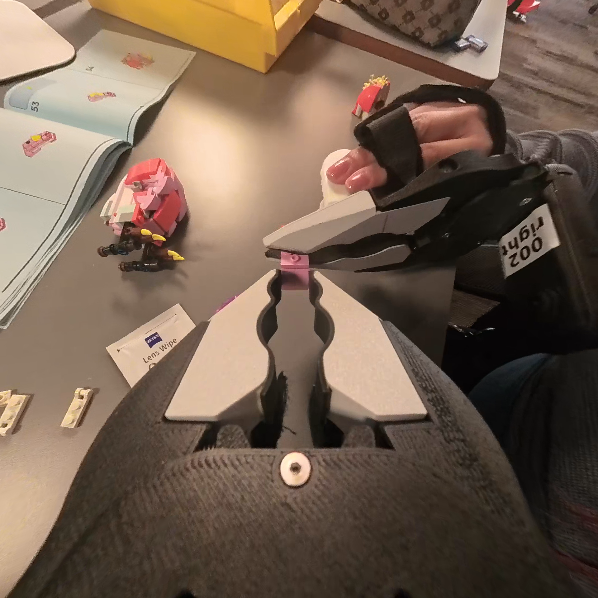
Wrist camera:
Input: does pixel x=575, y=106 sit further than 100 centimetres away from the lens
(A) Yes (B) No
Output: (A) Yes
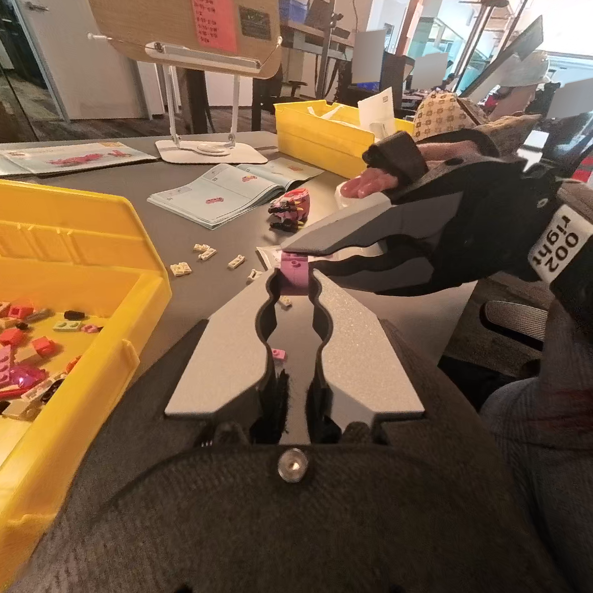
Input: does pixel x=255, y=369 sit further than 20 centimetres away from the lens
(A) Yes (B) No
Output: (B) No
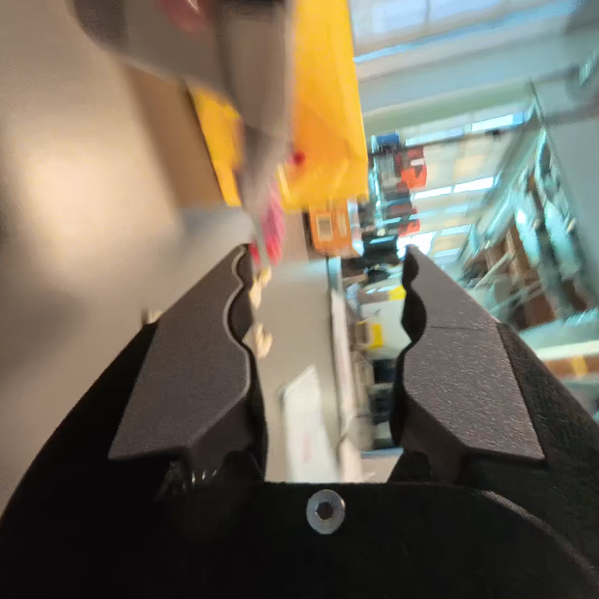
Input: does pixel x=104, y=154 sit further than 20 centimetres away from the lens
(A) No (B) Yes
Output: (A) No
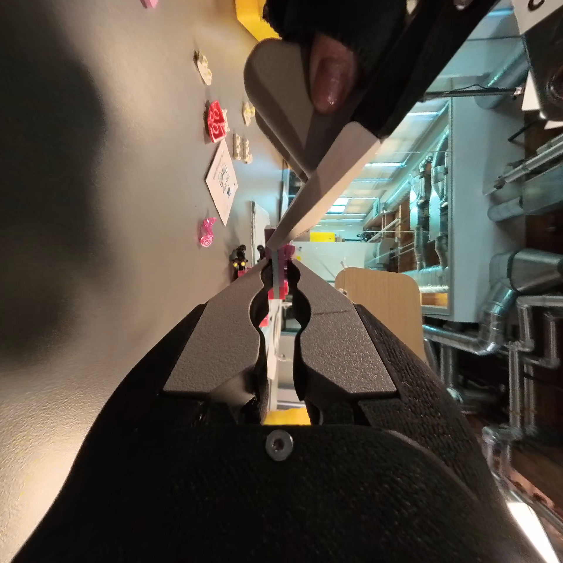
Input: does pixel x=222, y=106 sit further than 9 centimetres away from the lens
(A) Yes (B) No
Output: (A) Yes
